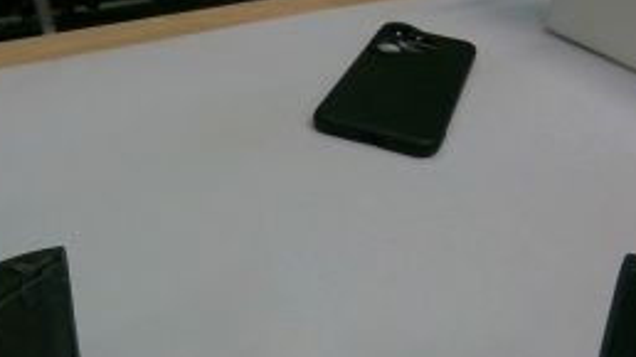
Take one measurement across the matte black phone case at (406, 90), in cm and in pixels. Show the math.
Actual size: about 7.3 cm
Edges: (346, 73), (453, 103)
Apparent size = sqrt((453 - 346)^2 + (103 - 73)^2) = 111 px
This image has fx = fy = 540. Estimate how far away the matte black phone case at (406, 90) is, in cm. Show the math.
Depth = focal length * actual size / apparent size = 540 * 7.3 / 111 = 35.5 cm
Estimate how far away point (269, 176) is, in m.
0.29
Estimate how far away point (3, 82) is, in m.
0.35
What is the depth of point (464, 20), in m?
0.47
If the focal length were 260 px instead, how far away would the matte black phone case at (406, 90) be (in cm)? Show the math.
Depth = focal length * actual size / apparent size = 260 * 7.3 / 111 = 17.1 cm
